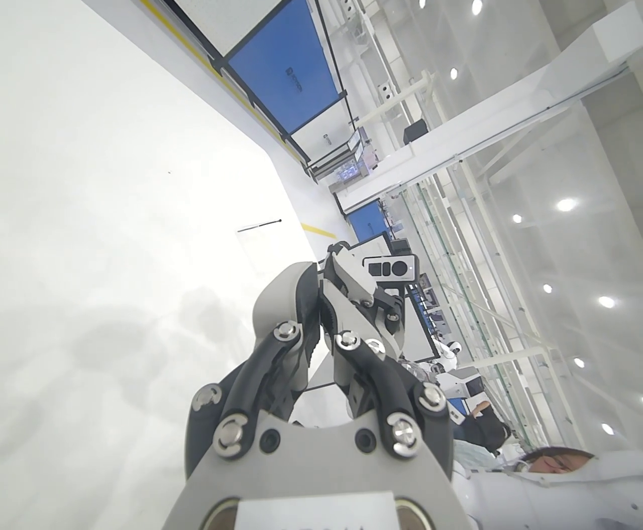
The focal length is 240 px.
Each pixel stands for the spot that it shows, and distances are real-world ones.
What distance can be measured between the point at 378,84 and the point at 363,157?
125.3 cm

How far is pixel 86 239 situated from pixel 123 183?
83 mm

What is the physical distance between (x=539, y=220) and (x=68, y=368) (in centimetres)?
424.0

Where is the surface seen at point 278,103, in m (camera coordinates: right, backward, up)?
(-0.414, -2.335, 1.840)

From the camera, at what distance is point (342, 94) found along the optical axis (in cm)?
249.2

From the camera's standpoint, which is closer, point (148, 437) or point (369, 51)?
point (148, 437)

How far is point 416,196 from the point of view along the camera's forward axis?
432.4cm

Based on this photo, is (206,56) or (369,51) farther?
(369,51)

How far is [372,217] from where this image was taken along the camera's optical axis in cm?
387.6

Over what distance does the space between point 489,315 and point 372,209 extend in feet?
9.574

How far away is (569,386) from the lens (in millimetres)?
3279

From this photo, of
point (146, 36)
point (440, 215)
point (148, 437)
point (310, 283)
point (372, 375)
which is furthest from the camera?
point (440, 215)

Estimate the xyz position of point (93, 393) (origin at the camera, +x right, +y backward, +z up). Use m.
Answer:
(-0.152, -0.150, -0.076)

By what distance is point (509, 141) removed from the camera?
114.11 inches

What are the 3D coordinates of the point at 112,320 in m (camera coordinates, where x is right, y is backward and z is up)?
(-0.162, -0.177, -0.031)

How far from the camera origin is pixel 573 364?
313.4cm

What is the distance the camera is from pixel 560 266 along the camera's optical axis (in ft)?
9.377

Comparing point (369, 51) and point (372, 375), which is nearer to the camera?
point (372, 375)

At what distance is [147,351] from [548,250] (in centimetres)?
424.8

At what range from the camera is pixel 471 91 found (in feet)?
9.781

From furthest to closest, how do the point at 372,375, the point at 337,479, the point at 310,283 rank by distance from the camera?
the point at 310,283
the point at 372,375
the point at 337,479

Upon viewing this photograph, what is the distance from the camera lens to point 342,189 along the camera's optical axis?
3.745 meters

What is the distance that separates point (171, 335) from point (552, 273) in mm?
4350
